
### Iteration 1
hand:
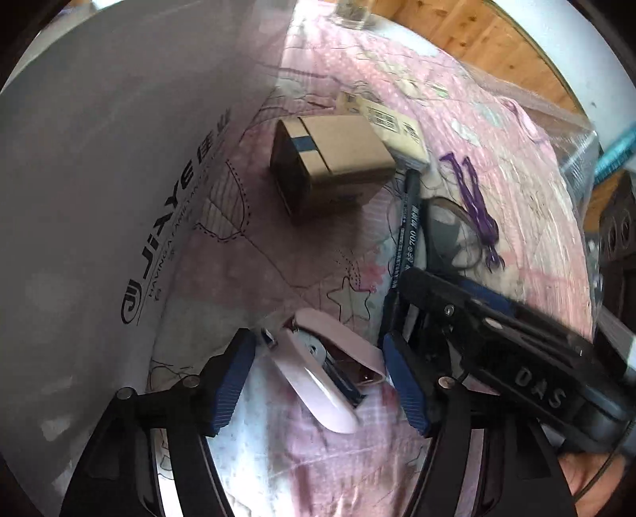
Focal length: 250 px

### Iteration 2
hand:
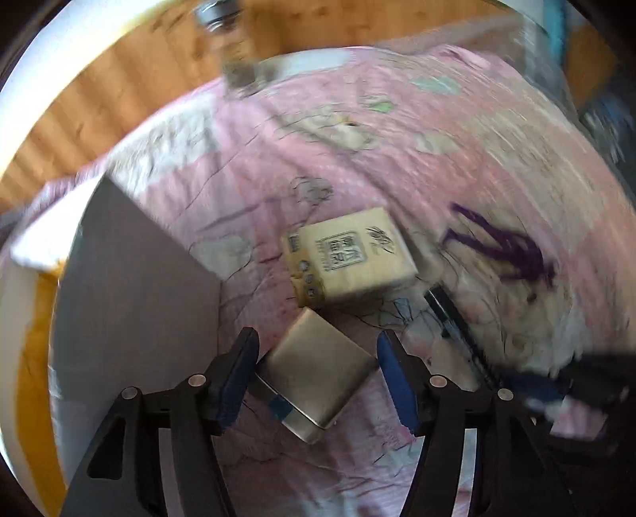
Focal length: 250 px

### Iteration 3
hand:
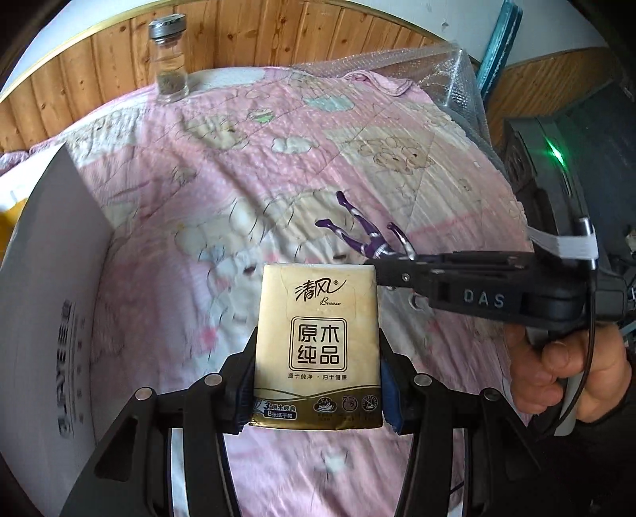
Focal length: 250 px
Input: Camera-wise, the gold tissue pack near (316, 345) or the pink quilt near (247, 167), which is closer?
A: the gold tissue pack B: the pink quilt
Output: A
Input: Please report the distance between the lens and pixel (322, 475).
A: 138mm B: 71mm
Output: A
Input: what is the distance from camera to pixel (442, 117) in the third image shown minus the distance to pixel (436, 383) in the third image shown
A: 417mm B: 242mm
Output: A
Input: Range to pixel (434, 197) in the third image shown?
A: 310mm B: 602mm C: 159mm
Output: A
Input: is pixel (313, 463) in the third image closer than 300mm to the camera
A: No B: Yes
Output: B
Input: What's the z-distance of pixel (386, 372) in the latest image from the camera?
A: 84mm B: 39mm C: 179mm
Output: A
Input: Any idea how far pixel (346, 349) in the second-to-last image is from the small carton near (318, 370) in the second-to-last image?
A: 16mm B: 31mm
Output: A
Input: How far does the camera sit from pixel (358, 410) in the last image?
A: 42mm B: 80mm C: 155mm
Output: B
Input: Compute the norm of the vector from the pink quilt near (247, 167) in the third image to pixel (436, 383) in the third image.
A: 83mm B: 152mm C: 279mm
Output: C
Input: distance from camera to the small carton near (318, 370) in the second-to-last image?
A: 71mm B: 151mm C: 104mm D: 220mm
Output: C
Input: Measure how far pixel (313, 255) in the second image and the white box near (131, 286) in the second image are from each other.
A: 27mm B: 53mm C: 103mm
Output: C
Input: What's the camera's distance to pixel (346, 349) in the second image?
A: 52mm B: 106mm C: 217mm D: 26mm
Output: B
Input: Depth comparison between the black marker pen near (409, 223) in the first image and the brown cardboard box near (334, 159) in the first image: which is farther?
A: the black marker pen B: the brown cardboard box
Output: A
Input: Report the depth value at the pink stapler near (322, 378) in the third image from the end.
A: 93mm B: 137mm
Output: A
